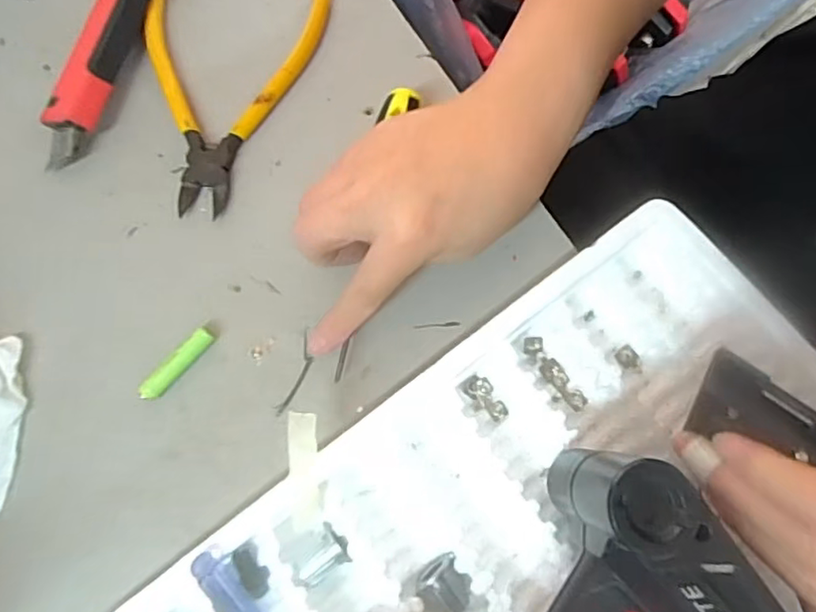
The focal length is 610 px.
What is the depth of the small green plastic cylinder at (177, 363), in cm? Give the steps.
Edge pixels: (141, 399), (211, 329)
Actual size: about 5.0 cm
Apparent size = sqrt((211 - 141)^2 + (399 - 329)^2) = 99 px
Depth = focal length * actual size / apparent size = 610 * 5.0 / 99 = 30.8 cm
